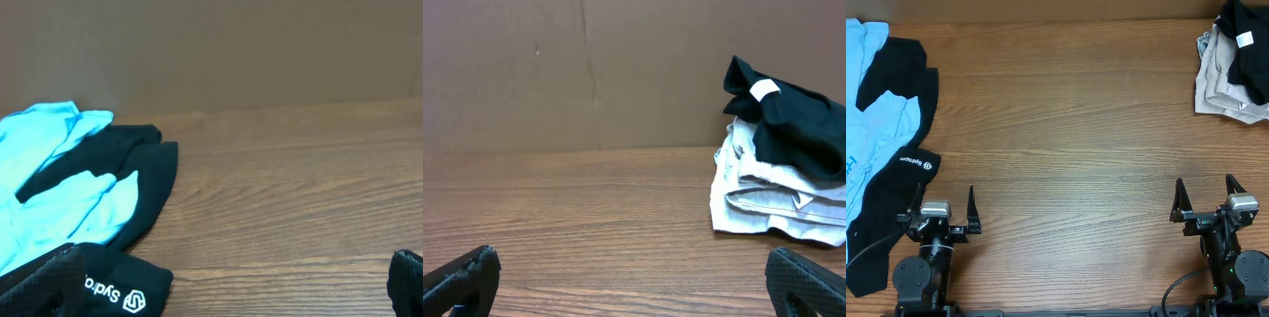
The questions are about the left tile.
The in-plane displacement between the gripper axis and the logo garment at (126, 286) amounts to 9.3cm left and 14.4cm down.
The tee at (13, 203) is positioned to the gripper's left.
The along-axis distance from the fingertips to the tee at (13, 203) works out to 24.5cm.
